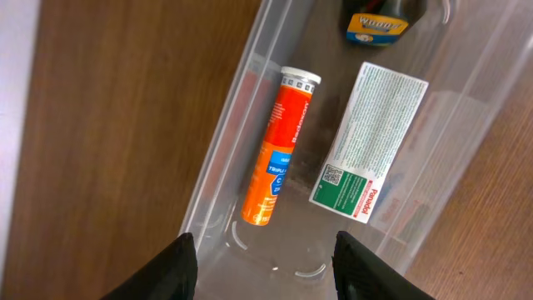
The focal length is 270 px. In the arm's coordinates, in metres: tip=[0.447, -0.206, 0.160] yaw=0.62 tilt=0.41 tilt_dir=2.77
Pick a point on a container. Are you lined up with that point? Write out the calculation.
Container: at (463, 50)
Spot straight below the gripper: (307, 166)
Error right in the image ≈ 0.124 m
Error up in the image ≈ 0.101 m
Image right, in the arm's axes = (cos(yaw), sin(yaw)) = (cos(0.62), sin(0.62)) = (0.814, 0.581)
Image up, in the arm's axes = (-sin(yaw), cos(yaw)) = (-0.581, 0.814)
Move = error right × image right + error up × image up = 0.124 × (0.814, 0.581) + 0.101 × (-0.581, 0.814) = (0.042, 0.154) m
New position = tip + move = (0.447, -0.206) + (0.042, 0.154) = (0.489, -0.052) m
Length of the move = √(0.042² + 0.154²) = 0.160 m
Lined up (within 0.02 m)? 0.160 ≥ 0.02, so no
